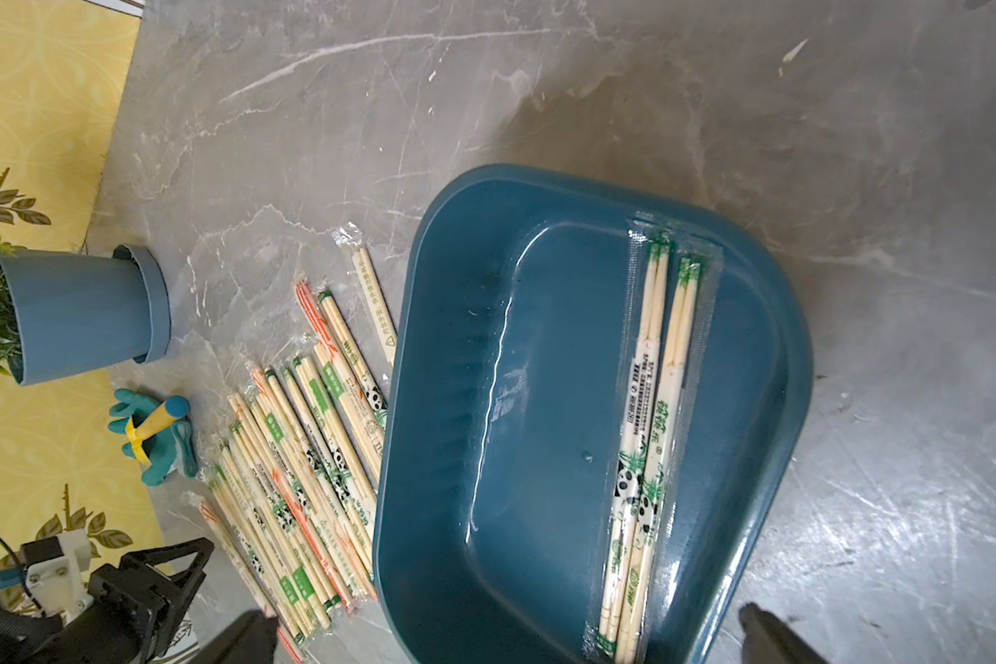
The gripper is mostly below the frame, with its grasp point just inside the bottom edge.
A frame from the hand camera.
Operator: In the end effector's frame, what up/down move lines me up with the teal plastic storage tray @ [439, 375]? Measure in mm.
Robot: Down: 31mm.
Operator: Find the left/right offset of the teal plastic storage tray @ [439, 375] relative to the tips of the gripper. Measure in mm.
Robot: Left: 27mm.
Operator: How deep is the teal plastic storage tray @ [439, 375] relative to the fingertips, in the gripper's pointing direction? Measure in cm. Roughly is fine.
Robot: 16cm.
